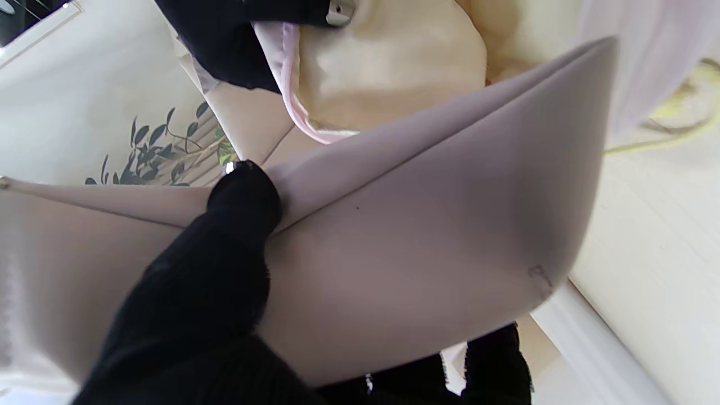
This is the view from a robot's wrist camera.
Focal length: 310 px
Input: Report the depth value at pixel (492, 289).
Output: 10.2 centimeters.
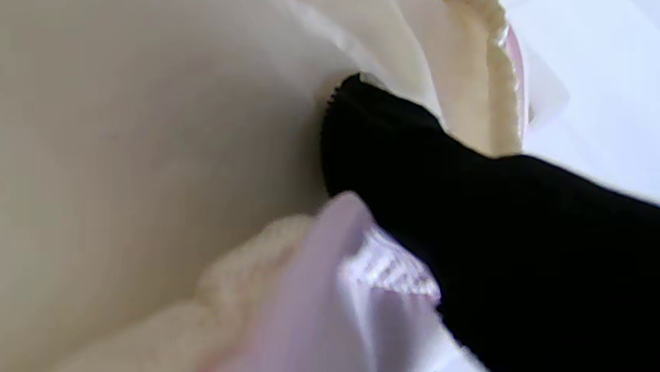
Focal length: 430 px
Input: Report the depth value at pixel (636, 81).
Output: 49.5 centimeters.
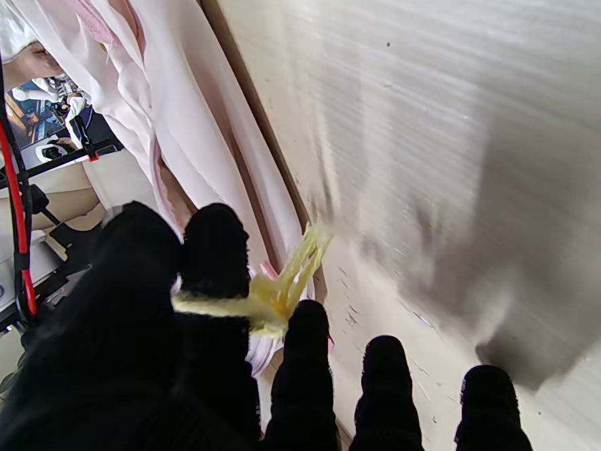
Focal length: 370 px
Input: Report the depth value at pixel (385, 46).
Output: 11.2 centimeters.
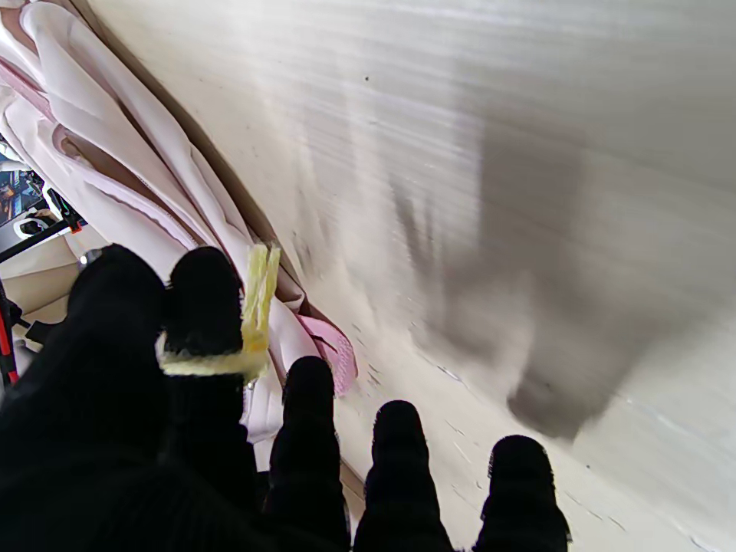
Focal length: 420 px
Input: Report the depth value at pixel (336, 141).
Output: 14.4 centimeters.
